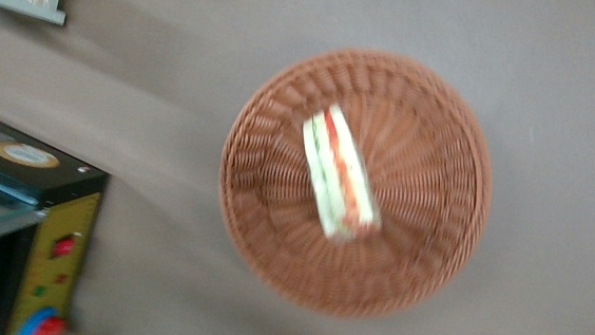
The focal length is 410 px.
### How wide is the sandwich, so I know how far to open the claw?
5.3 cm

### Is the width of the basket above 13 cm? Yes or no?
Yes

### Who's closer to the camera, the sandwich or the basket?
The sandwich

